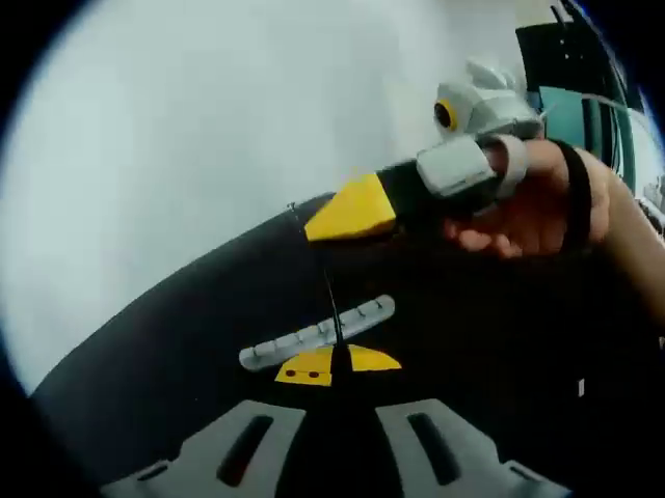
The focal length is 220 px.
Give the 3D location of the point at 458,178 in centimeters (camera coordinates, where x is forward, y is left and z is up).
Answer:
(8.3, -5.3, 3.1)

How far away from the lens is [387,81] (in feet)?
1.898

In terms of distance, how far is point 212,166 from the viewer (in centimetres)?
29.9

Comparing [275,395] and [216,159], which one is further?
[216,159]

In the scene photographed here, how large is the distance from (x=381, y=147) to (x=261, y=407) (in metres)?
0.713

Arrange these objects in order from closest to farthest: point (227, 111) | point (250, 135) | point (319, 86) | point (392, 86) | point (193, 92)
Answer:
1. point (193, 92)
2. point (227, 111)
3. point (250, 135)
4. point (319, 86)
5. point (392, 86)

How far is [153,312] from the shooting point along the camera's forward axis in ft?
0.652

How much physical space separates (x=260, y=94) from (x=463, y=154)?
0.397 m

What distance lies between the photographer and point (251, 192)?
0.370 metres

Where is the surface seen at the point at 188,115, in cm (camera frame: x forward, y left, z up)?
(23.8, 23.5, 21.2)

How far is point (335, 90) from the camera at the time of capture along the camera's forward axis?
0.443m

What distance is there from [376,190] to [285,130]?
0.373m

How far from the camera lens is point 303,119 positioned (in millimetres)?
408

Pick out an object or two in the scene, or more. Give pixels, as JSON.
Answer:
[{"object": "grey rack", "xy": [317, 334]}, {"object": "thin black wire", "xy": [337, 323]}]

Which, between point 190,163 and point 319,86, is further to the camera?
point 319,86

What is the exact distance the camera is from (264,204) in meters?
0.396

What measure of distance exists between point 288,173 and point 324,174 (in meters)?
0.104

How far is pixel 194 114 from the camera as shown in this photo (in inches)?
9.63
